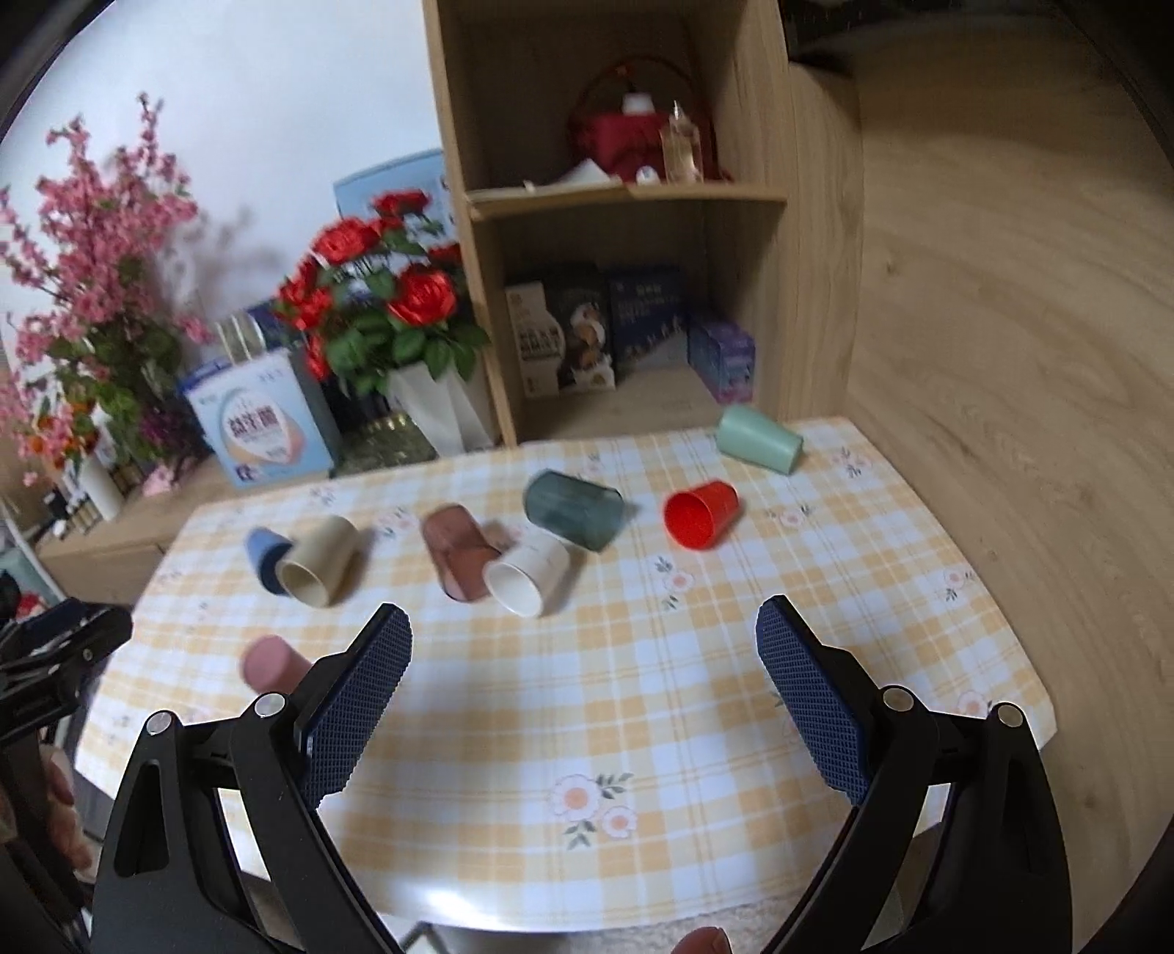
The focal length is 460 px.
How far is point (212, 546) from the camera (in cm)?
58.8
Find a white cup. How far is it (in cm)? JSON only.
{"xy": [527, 571], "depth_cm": 41.0}
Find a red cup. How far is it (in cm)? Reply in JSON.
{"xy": [271, 664], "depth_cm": 28.6}
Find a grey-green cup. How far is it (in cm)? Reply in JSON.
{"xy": [748, 435], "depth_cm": 56.2}
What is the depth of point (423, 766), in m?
0.317
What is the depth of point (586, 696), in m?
0.364
